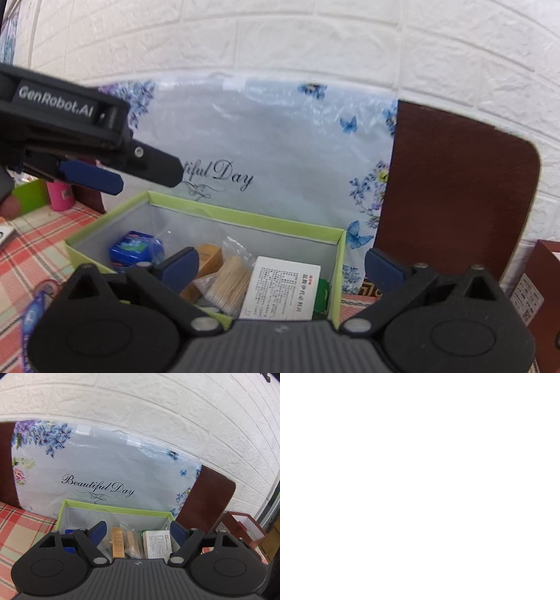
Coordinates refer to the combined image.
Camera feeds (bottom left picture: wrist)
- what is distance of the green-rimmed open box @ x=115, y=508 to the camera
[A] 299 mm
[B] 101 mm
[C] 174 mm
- A
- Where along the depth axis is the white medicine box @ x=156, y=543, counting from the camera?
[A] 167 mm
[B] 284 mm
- B
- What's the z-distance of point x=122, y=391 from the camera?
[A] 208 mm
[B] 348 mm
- A
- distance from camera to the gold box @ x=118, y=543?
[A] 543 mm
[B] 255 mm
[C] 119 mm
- B
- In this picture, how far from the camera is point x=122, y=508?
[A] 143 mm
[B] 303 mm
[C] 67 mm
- B
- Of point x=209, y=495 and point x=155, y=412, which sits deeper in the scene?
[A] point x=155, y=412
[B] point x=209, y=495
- B
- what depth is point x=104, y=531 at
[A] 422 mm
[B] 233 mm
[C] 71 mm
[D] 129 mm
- D
